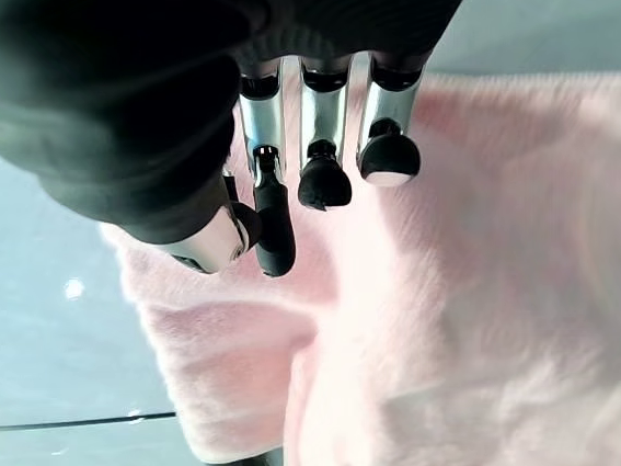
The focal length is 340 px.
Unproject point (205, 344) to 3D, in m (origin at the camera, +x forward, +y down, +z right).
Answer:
(0.244, 0.081, -0.076)

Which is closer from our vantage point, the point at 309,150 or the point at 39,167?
the point at 39,167

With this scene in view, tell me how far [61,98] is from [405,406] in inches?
8.65

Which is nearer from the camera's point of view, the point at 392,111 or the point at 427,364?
the point at 392,111

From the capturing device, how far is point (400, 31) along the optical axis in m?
0.083

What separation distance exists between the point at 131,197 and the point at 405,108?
0.101 m

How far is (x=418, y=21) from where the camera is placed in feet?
0.263

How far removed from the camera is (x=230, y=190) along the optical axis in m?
0.147

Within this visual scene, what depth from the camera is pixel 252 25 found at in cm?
6.1

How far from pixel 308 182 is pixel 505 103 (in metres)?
0.143

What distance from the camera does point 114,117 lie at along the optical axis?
50 millimetres

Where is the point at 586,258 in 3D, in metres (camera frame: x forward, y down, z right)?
(0.240, 0.017, 0.181)

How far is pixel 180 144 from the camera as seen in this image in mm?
60

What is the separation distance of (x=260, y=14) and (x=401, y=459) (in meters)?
0.275

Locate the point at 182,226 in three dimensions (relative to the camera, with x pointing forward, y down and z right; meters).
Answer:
(0.080, -0.002, -0.030)

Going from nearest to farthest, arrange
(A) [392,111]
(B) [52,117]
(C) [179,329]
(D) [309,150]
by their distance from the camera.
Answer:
(B) [52,117] < (A) [392,111] < (D) [309,150] < (C) [179,329]

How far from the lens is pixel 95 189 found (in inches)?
2.40

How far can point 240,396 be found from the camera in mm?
254

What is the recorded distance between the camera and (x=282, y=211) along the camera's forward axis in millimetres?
141

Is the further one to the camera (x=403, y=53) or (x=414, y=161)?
(x=414, y=161)

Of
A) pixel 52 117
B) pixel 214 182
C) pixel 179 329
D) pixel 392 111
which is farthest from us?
pixel 179 329

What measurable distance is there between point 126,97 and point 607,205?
0.924 ft
